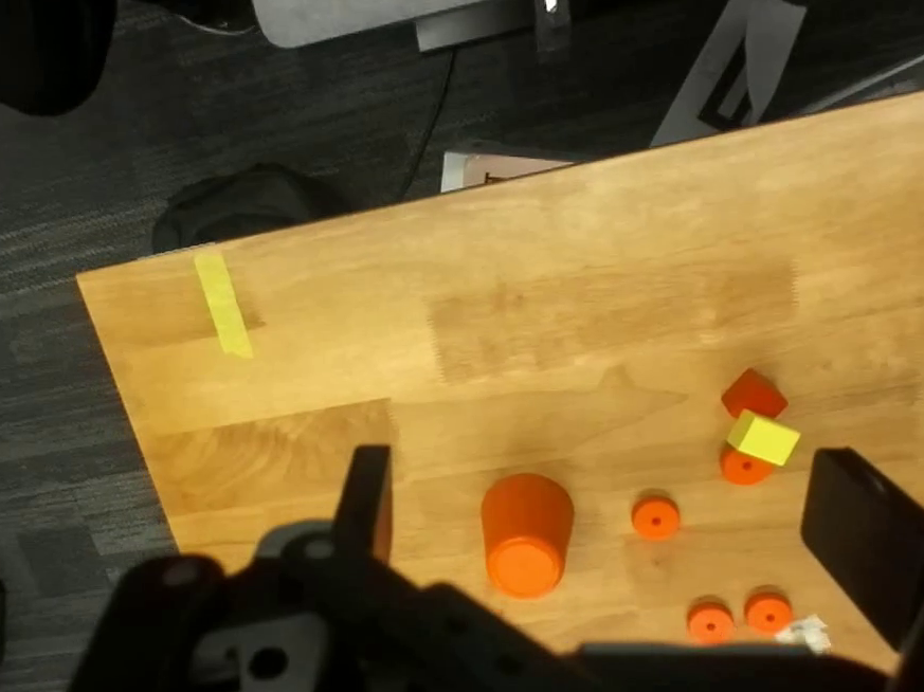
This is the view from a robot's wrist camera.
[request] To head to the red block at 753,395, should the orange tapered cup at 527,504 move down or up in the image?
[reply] up
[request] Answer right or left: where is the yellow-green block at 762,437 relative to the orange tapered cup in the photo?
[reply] right
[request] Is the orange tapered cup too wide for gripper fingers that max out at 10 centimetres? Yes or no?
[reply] no
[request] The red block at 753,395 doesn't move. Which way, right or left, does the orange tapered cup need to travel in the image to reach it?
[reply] right
